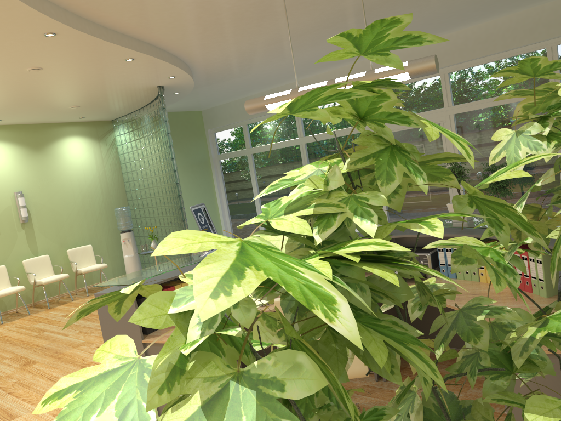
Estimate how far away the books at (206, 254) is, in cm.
437.6
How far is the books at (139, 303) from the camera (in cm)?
382.5
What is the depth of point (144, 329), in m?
3.736
